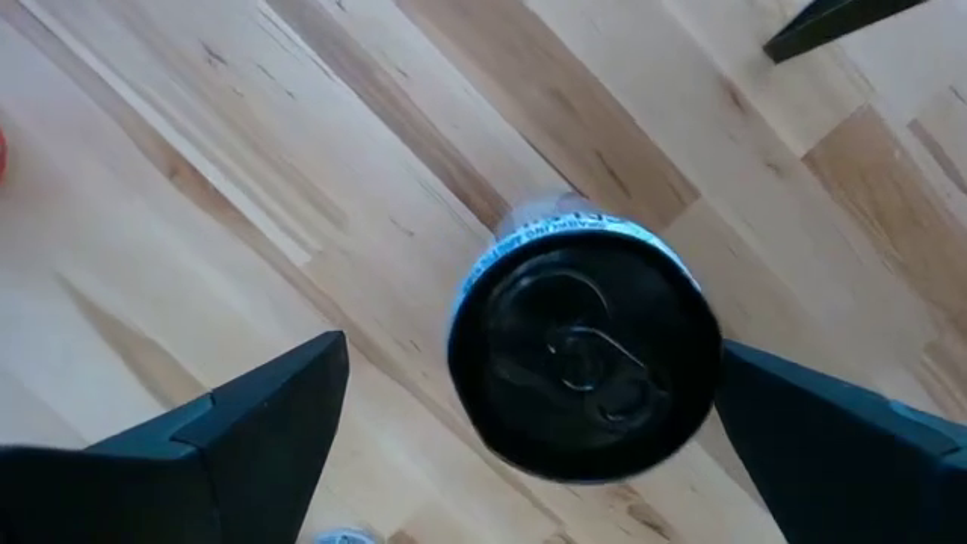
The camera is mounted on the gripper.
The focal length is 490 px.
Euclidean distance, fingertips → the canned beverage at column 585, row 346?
12 millimeters
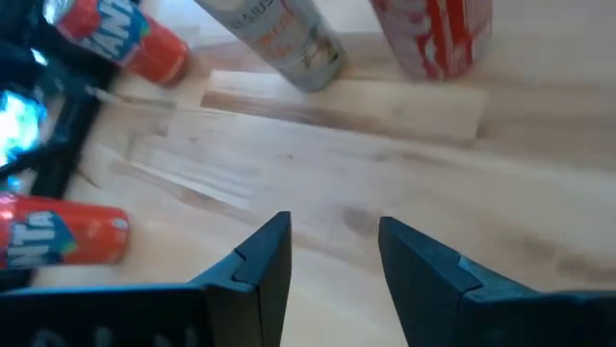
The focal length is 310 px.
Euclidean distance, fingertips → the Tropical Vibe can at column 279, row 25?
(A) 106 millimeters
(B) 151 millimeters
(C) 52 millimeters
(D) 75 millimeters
(B) 151 millimeters
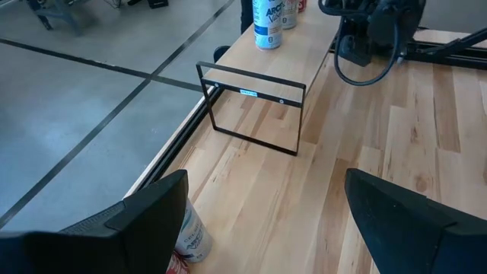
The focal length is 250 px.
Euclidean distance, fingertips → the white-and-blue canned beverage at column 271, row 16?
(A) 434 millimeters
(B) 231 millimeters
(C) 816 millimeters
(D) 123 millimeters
(A) 434 millimeters
